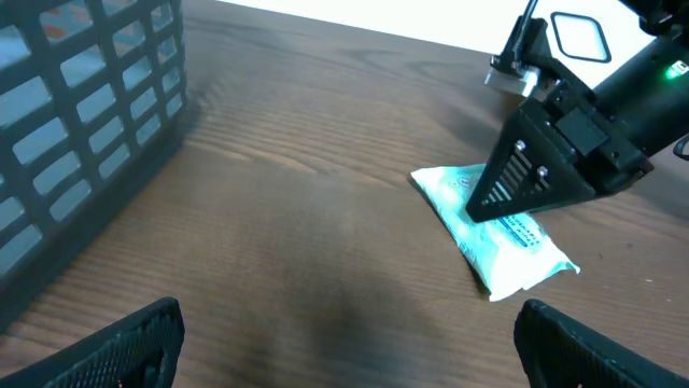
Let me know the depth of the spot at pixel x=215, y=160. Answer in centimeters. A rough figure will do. 31 centimeters
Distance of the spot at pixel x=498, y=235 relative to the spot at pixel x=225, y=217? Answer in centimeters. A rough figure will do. 21 centimeters
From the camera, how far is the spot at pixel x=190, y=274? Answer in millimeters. 234 millimeters
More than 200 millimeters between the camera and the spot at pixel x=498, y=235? yes
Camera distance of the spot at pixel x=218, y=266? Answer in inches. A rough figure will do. 9 inches
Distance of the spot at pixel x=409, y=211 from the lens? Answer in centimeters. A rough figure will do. 30 centimeters
